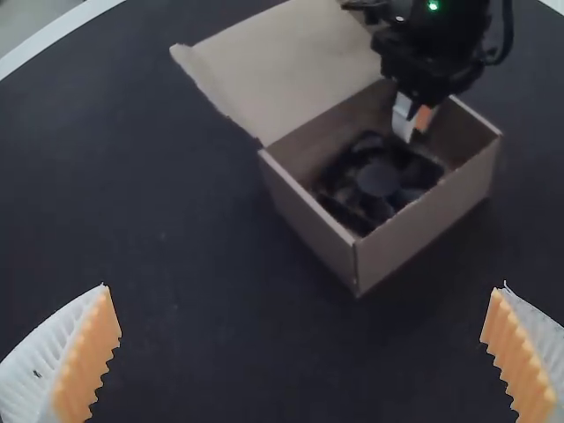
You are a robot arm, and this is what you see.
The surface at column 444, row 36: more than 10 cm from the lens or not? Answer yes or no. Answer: Yes
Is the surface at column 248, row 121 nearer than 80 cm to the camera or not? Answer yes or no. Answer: Yes
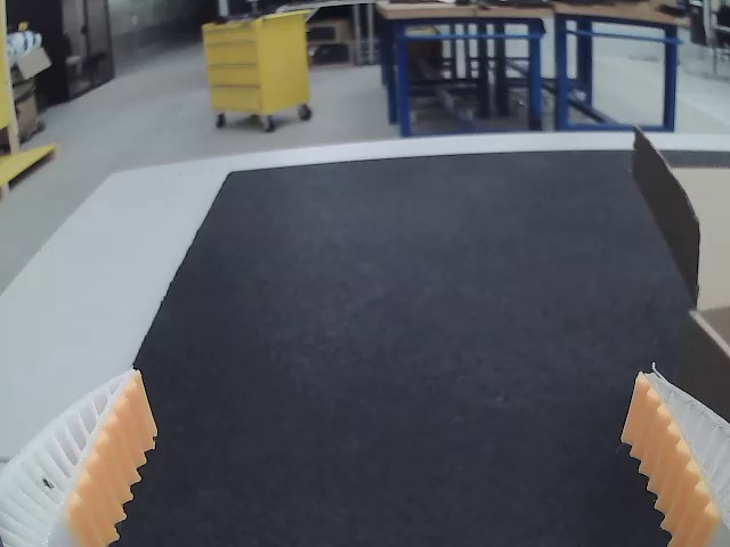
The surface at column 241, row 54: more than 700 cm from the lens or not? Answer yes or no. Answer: No
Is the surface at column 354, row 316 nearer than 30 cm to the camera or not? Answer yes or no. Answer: No
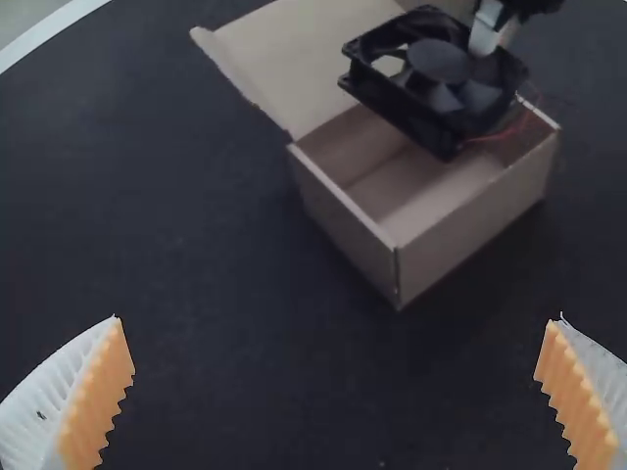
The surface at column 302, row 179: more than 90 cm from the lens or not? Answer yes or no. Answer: No
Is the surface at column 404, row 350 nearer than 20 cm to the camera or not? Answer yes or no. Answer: No
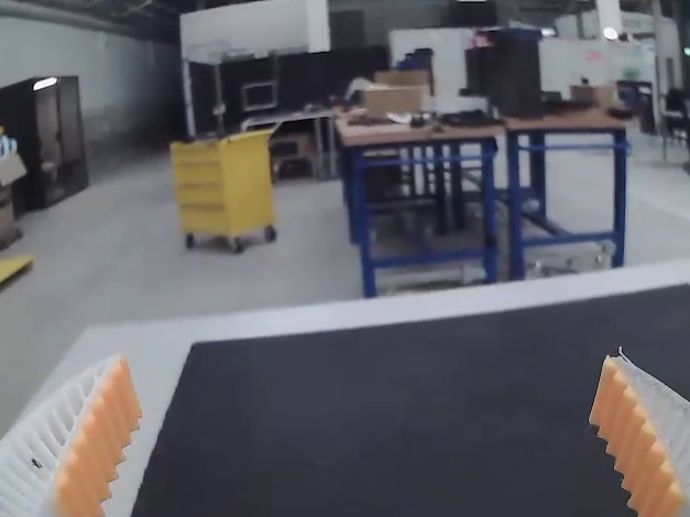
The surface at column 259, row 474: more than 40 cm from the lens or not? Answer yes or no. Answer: Yes
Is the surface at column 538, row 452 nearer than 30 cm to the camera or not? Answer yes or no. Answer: No
